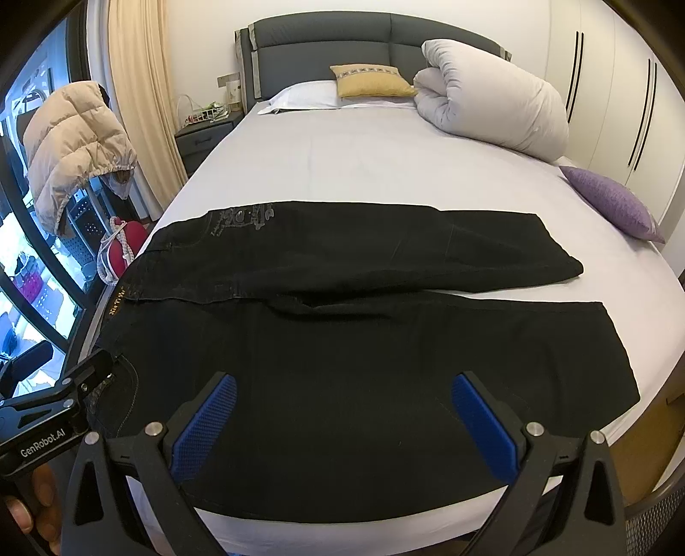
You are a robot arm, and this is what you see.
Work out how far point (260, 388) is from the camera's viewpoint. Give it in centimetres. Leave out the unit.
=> 25.4
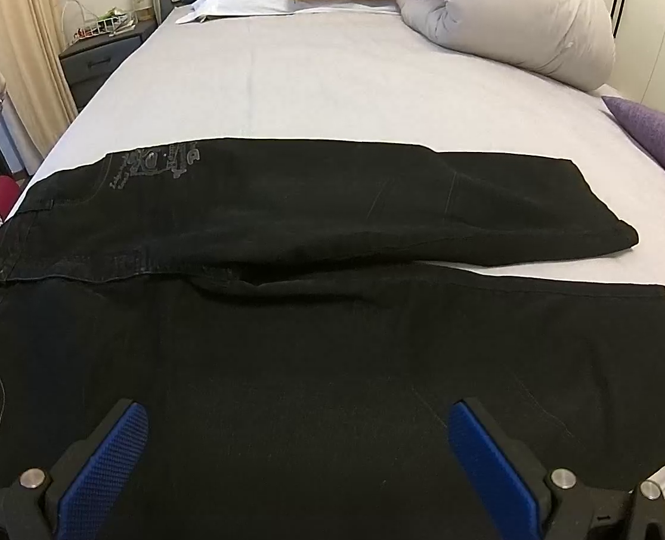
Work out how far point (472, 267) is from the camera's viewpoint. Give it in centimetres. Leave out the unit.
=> 33.9
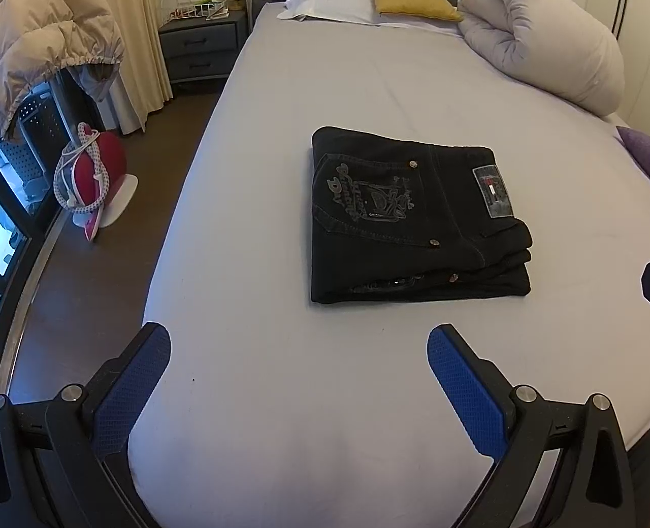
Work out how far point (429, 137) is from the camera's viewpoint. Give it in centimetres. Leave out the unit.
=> 43.8
